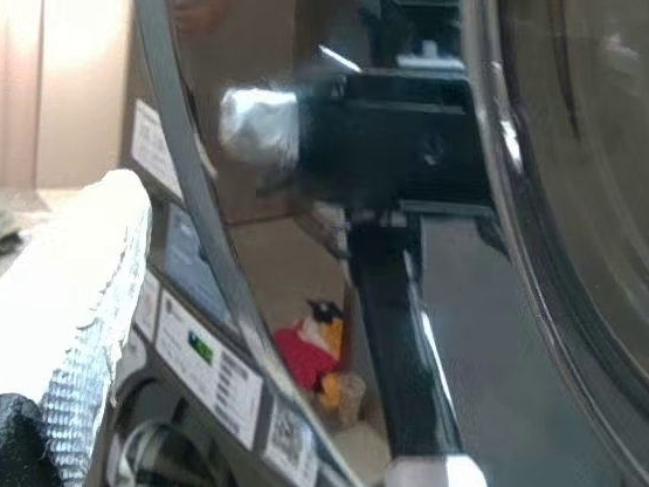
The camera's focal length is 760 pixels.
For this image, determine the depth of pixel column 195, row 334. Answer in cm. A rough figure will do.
Approx. 107 cm.
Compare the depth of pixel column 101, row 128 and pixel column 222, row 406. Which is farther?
Pixel column 101, row 128.
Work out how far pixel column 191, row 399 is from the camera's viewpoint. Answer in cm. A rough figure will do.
Approx. 111 cm.
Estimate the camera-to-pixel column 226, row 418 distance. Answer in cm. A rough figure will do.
Approx. 102 cm.
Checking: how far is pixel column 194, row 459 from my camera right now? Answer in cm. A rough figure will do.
Approx. 116 cm.
